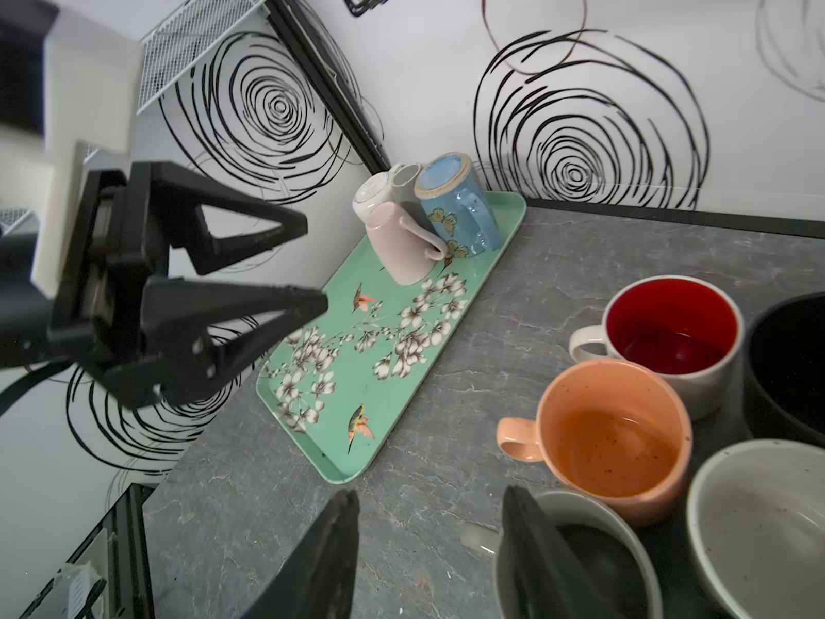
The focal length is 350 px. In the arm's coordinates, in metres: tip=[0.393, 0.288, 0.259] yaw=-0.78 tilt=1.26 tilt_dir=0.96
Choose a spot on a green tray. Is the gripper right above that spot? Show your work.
Green tray: at (337, 460)
Spot straight below the gripper: (582, 596)
Error right in the image ≈ -0.249 m
Error up in the image ≈ 0.135 m
Image right, in the arm's axes = (cos(yaw), sin(yaw)) = (cos(-0.78), sin(-0.78)) = (0.711, -0.703)
Image up, in the arm's axes = (-sin(yaw), cos(yaw)) = (0.703, 0.711)
Move = error right × image right + error up × image up = -0.249 × (0.711, -0.703) + 0.135 × (0.703, 0.711) = (-0.082, 0.271) m
Goal = tip + move = (0.393, 0.288) + (-0.082, 0.271) = (0.311, 0.559) m
Length of the move = √((-0.082)² + 0.271²) = 0.283 m
Lined up (within 0.02 m)? 0.283 ≥ 0.02, so no
